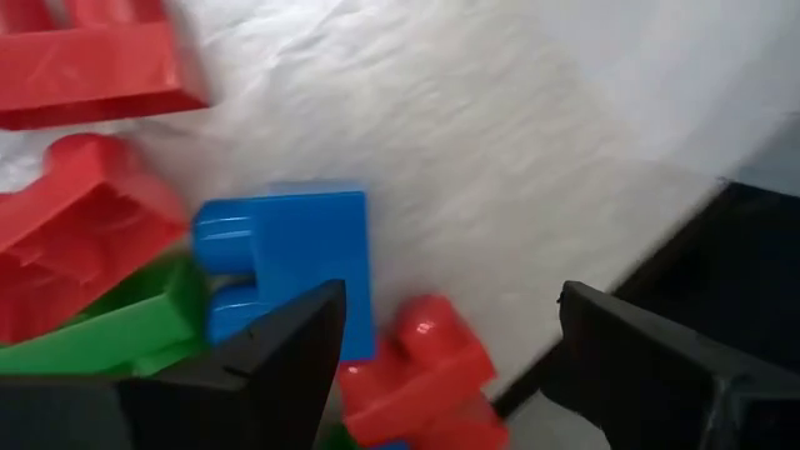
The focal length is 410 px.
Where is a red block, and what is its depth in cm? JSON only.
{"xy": [95, 218], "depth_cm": 12.4}
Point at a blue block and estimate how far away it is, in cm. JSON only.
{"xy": [284, 236], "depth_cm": 13.6}
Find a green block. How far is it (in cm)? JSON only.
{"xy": [134, 333], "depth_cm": 13.3}
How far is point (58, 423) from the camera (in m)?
0.036
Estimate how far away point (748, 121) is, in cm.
19.9
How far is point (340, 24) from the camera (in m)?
0.147
